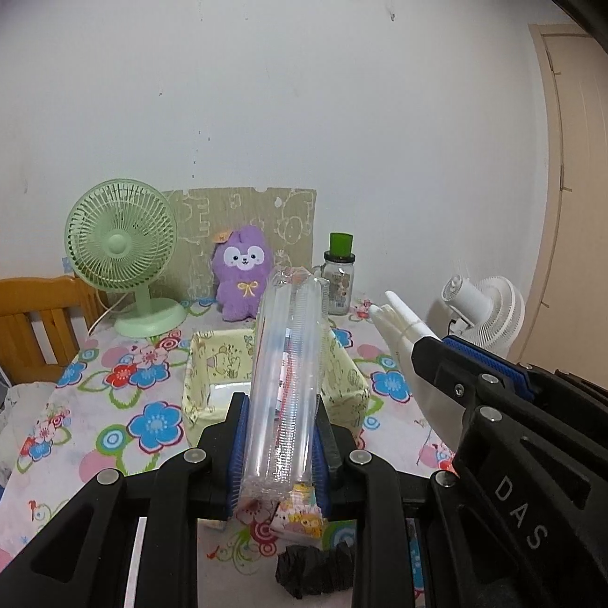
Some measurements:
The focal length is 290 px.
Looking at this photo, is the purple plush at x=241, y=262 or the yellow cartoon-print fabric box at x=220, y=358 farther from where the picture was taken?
The purple plush
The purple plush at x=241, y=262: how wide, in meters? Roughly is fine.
0.12 meters
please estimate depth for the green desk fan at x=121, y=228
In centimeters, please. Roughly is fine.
42 centimeters
